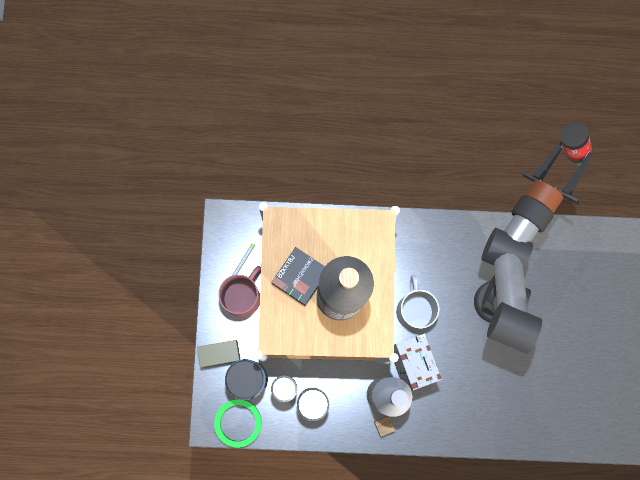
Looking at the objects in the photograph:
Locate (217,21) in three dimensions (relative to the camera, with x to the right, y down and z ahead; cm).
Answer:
(-33.8, -72.0, 280.5)

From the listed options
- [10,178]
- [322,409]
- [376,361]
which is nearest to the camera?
[322,409]

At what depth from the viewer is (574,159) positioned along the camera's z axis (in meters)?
1.694

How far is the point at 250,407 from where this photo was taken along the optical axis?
1813 mm

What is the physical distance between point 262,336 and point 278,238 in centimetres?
18.6

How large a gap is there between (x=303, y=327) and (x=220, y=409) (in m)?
0.356

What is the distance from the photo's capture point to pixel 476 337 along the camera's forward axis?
1.870 meters

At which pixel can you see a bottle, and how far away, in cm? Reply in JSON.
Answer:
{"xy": [344, 287], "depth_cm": 129.1}

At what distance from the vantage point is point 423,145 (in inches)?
108.35

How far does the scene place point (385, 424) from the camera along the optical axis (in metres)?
1.804

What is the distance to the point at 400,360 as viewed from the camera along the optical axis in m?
1.727

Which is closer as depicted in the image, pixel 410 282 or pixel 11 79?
pixel 410 282

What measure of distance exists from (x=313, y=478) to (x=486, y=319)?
3.244ft

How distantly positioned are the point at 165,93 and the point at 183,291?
0.649 meters

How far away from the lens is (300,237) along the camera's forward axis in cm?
160.3

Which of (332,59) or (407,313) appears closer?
(407,313)

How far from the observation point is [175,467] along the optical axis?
101.38 inches

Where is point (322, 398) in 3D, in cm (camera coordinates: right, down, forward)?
(0.5, 32.1, 172.2)
